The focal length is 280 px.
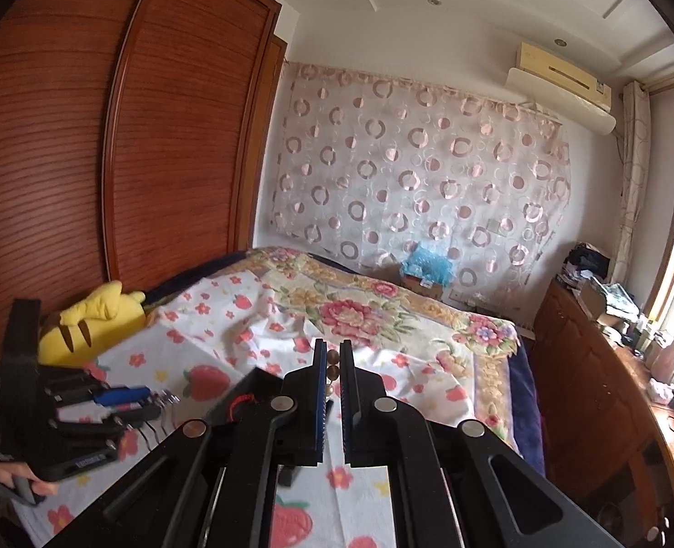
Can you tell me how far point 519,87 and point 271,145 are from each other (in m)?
2.001

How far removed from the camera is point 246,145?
123.4cm

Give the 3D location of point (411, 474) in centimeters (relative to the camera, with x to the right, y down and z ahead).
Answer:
(1.7, 4.5, 4.9)

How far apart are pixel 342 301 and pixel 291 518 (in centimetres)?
106.5

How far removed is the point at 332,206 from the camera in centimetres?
215.1

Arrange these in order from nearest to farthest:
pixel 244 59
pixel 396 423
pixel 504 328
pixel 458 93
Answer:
pixel 396 423
pixel 244 59
pixel 504 328
pixel 458 93

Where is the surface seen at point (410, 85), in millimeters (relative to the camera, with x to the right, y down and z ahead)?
(530, -1357, 1644)

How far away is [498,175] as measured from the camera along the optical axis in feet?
5.359

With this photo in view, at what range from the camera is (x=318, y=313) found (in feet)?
3.776

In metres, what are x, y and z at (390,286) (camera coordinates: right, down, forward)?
(0.279, 0.064, 1.448)

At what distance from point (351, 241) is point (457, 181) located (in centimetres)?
92.6

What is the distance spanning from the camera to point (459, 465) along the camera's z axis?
0.188 ft

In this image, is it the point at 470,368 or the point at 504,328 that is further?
the point at 504,328

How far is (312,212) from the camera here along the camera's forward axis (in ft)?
7.297

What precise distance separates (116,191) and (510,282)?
232.3 cm

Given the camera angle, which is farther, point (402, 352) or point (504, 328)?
point (504, 328)

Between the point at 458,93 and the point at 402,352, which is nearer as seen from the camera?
the point at 402,352

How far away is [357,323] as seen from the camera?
114.3 cm

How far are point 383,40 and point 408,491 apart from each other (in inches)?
95.10

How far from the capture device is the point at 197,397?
0.364 meters

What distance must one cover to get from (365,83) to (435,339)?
1816 mm

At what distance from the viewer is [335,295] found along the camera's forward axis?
131.6 centimetres

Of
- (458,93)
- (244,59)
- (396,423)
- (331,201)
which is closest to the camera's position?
(396,423)
